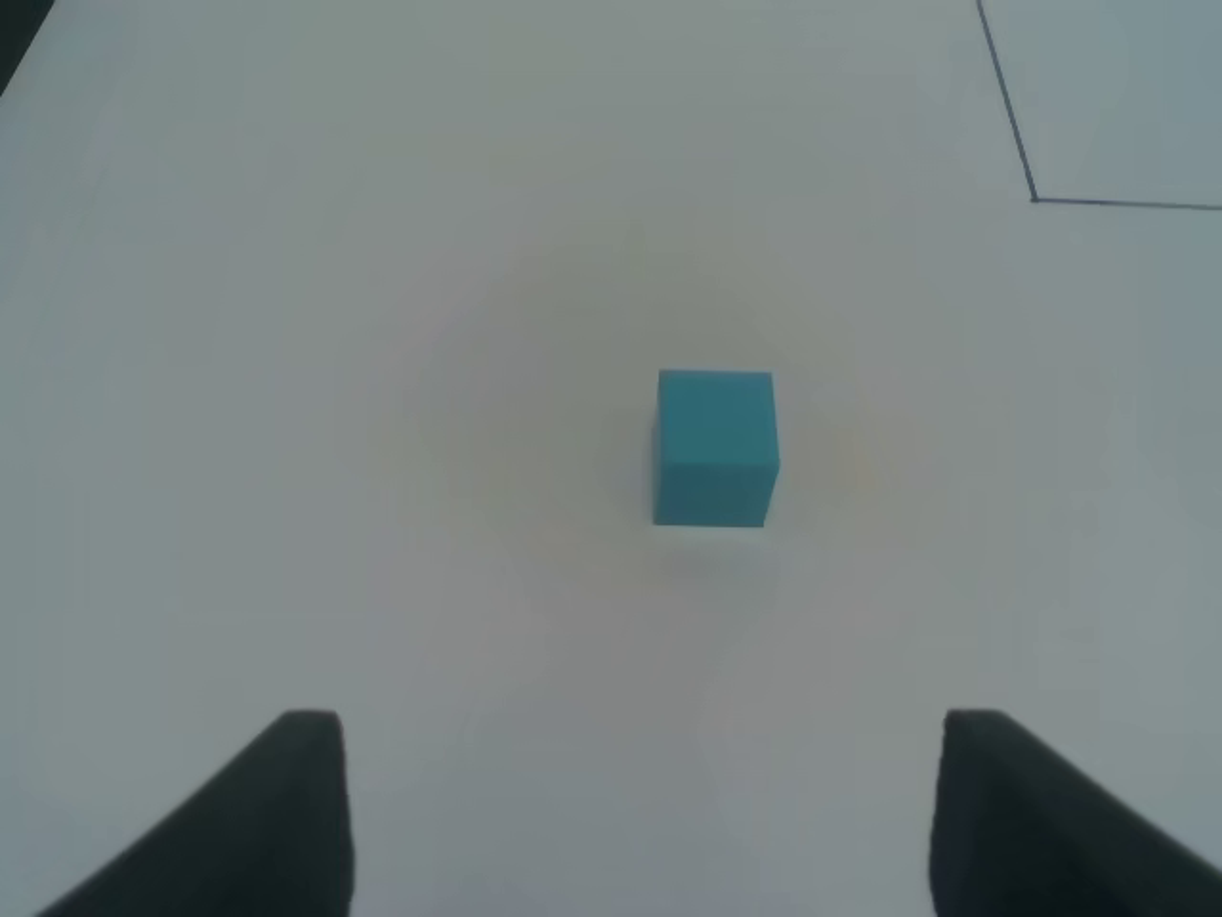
Q: How wide is the cyan-blue cube at (715,438) where the fingers would close on it?
A: about 40 millimeters
Q: What's the depth of the cyan-blue cube at (715,438) in this frame?
A: about 381 millimeters
